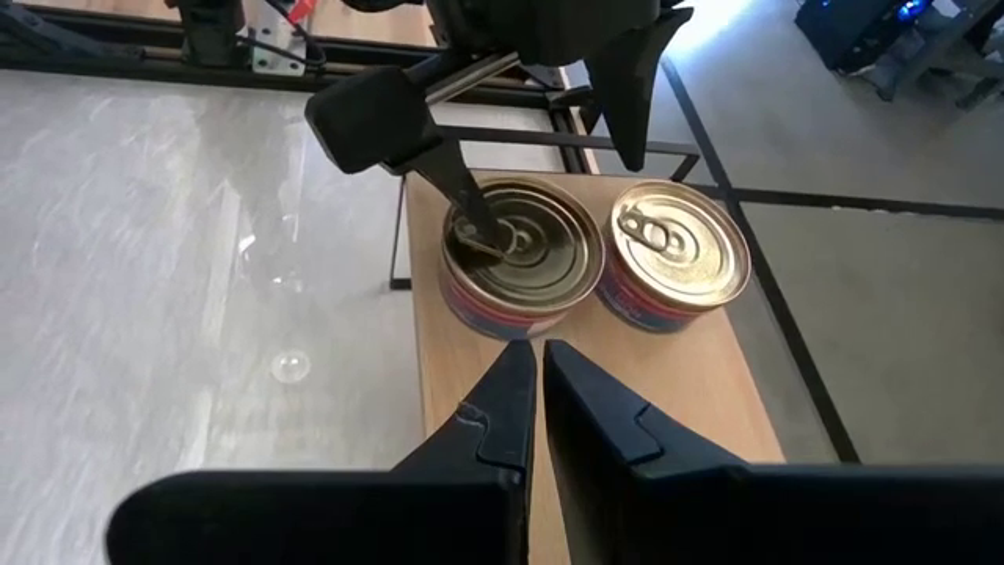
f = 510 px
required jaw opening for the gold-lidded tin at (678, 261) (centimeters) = 9.0
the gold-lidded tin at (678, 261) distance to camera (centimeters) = 28.0
